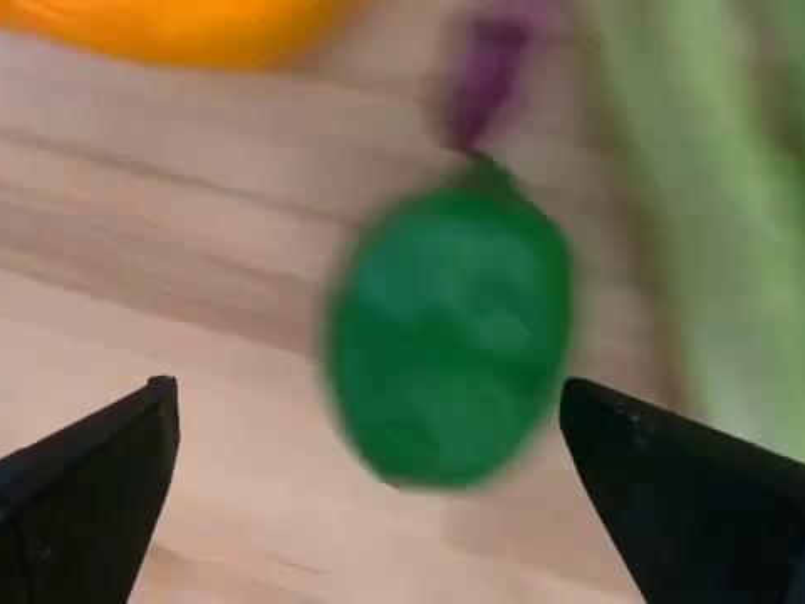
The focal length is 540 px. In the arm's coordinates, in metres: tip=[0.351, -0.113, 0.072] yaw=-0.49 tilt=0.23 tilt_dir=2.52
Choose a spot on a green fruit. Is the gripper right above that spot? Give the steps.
Green fruit: at (450, 321)
Spot straight below the gripper: (393, 348)
Error right in the image: about 0.013 m
Error up in the image: about 0.008 m
Image right, in the arm's axes = (cos(yaw), sin(yaw)) = (cos(-0.49), sin(-0.49)) = (0.882, -0.471)
Image up, in the arm's axes = (-sin(yaw), cos(yaw)) = (0.471, 0.882)
Move = error right * image right + error up * image up = 0.013 * (0.882, -0.471) + 0.008 * (0.471, 0.882) = (0.015, 0.001) m
Goal = tip + move = (0.351, -0.113) + (0.015, 0.001) = (0.366, -0.112) m
Distance to move = sqrt(0.015^2 + 0.001^2) = 0.015 m
Lined up (within 0.02 m)? 0.015 < 0.02, so yes
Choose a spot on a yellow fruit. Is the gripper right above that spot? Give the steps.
Yellow fruit: at (240, 34)
Spot straight below the gripper: (393, 348)
Error right in the image: about -0.039 m
Error up in the image: about 0.072 m
Image right, in the arm's axes = (cos(yaw), sin(yaw)) = (cos(-0.49), sin(-0.49)) = (0.882, -0.471)
Image up, in the arm's axes = (-sin(yaw), cos(yaw)) = (0.471, 0.882)
Move = error right * image right + error up * image up = -0.039 * (0.882, -0.471) + 0.072 * (0.471, 0.882) = (0.000, 0.082) m
Goal = tip + move = (0.351, -0.113) + (0.000, 0.082) = (0.351, -0.031) m
Distance to move = sqrt(0.000^2 + 0.082^2) = 0.082 m
Lined up (within 0.02 m)? 0.082 >= 0.02, so no
